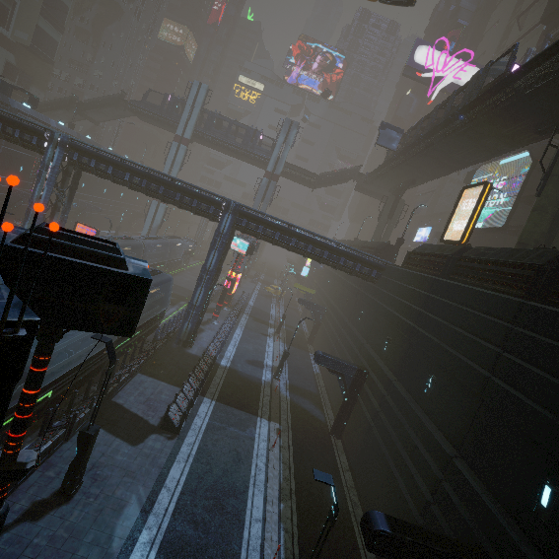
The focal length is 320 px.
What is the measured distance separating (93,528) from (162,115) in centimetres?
4870

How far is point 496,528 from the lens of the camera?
29.4 ft

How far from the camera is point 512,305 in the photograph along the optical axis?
36.4ft

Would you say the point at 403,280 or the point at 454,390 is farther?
the point at 403,280

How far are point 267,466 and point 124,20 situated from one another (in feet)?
278

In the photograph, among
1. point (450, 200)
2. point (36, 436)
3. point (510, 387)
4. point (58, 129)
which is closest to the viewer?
point (510, 387)

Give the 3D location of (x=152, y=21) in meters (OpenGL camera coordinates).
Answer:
(-29.05, 59.19, -69.97)

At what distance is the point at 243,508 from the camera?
43.9ft

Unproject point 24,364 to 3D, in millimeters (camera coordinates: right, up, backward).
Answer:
(-2554, -840, -3217)

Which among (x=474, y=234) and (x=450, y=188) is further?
(x=450, y=188)

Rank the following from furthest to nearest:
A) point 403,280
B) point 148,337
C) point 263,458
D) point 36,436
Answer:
point 148,337, point 403,280, point 263,458, point 36,436

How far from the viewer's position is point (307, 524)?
13.8m

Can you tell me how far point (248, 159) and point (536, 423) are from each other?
46546 mm

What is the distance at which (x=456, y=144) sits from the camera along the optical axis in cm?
2531

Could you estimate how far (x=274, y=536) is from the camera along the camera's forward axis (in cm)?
1268

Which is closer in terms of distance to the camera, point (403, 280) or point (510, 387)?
point (510, 387)

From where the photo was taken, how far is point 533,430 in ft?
29.1

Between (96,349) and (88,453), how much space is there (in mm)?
7928

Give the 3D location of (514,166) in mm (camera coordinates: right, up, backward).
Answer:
(23068, 11206, -30371)

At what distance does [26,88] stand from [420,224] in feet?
246

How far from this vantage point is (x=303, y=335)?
41531 mm

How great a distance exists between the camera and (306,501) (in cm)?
1501

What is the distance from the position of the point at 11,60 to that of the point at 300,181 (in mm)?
50215
